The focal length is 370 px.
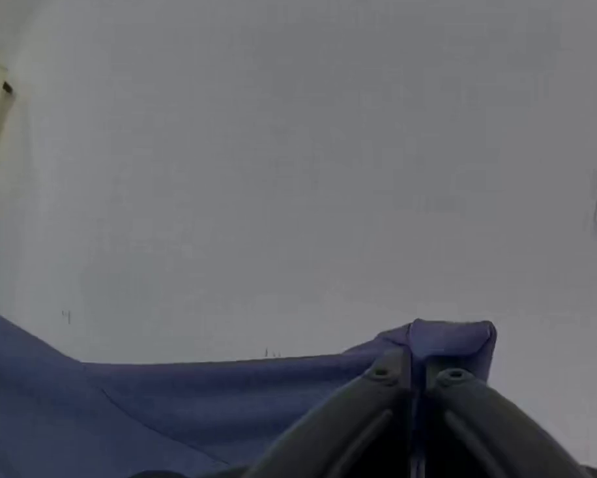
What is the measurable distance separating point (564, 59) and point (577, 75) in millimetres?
51

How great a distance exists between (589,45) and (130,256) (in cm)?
125.6

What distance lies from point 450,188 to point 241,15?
689 millimetres

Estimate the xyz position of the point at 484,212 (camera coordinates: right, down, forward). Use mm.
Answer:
(371, -48, 676)

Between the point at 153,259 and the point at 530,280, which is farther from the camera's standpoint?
the point at 153,259

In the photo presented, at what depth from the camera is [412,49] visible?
2.412 feet

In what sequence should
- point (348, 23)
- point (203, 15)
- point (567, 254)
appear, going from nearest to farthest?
point (567, 254), point (348, 23), point (203, 15)

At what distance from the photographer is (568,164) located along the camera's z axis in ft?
2.064

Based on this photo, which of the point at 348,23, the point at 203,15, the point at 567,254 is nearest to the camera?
the point at 567,254

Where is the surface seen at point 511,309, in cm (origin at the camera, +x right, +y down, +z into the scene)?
(41.6, 15.4, 65.0)

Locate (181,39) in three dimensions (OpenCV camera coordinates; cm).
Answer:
(-35.2, -51.0, 90.1)

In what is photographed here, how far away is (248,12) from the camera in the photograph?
2.802ft

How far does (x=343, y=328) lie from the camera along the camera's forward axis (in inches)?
29.06

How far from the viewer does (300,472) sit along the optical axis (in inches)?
2.50

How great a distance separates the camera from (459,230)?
0.689 m

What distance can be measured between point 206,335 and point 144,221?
0.993 feet

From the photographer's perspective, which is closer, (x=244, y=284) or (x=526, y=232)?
(x=526, y=232)

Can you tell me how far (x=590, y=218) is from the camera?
610 mm

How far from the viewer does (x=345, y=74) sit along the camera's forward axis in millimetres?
772

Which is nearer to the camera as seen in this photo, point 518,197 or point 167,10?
point 518,197

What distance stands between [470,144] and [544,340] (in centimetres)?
44.8

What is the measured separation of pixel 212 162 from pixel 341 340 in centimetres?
47.8

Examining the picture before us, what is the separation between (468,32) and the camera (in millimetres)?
703
